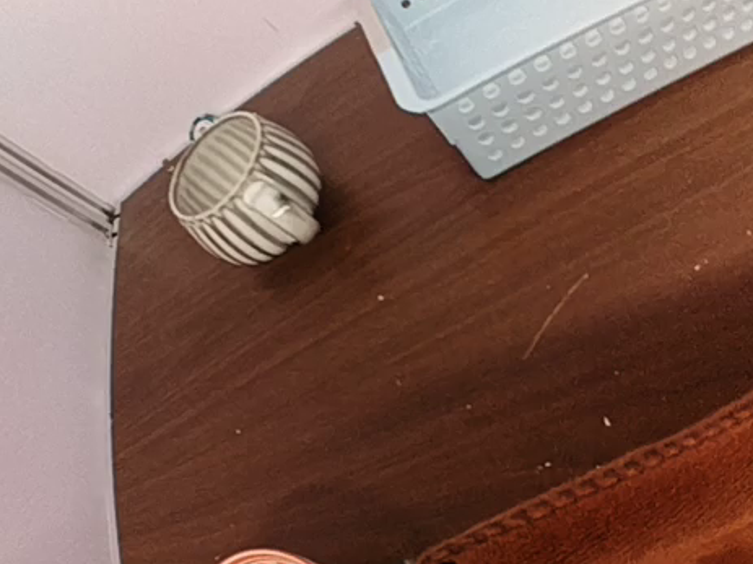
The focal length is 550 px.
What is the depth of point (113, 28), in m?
0.42
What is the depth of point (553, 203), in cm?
29.9
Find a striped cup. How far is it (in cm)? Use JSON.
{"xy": [246, 181], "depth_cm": 31.4}
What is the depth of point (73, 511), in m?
0.39
